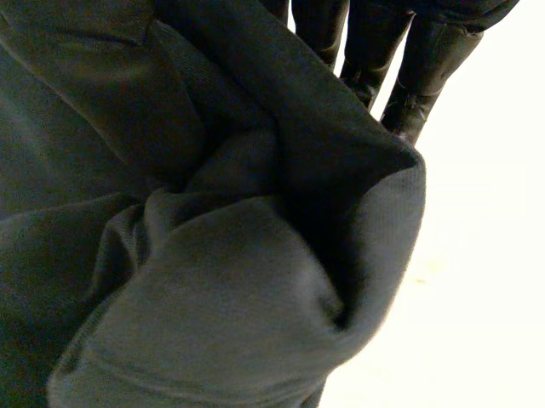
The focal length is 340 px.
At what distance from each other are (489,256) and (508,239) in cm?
3.3

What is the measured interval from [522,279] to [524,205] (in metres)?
0.10

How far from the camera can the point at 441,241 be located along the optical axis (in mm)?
459

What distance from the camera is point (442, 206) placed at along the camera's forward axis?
0.46 metres

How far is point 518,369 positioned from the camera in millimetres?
438

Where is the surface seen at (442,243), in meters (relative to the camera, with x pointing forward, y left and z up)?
(0.459, -0.238, -0.058)

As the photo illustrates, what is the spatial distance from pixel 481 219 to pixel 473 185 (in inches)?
1.85

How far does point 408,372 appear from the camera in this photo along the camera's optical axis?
1.537 ft

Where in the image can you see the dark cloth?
[213, 254]

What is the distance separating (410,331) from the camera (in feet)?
1.53

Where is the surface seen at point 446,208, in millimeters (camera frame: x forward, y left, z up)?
(458, -243, -10)

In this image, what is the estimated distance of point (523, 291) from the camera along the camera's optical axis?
43.7 centimetres

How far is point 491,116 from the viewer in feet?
1.46

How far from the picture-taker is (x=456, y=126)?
1.492 ft

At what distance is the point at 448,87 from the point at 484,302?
0.973 feet
